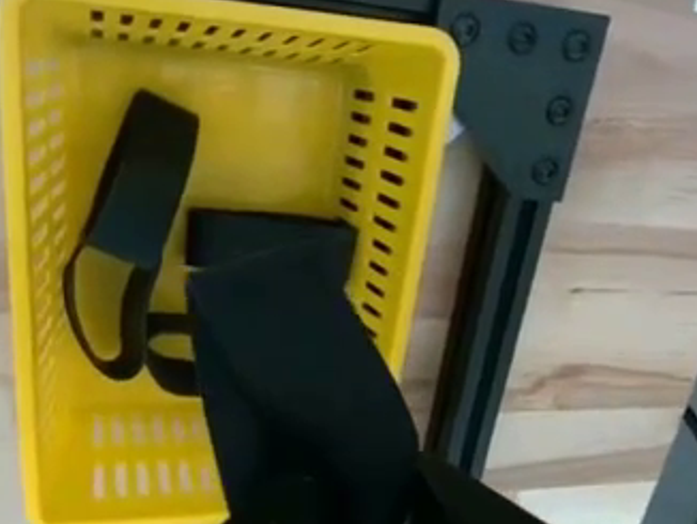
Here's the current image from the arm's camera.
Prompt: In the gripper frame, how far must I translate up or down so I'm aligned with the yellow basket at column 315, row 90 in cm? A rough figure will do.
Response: 6 centimetres up.

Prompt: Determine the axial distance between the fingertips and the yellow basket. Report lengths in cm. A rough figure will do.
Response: That'd be 15 centimetres.

